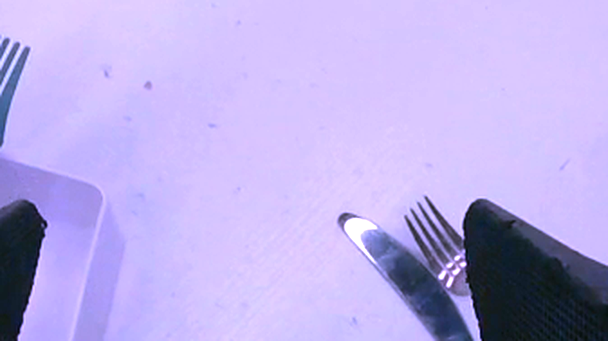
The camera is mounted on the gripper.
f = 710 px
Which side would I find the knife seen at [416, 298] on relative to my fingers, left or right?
right
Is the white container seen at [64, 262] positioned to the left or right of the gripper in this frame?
left
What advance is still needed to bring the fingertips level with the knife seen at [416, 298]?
10.5 centimeters
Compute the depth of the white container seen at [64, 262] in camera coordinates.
37.5 centimeters
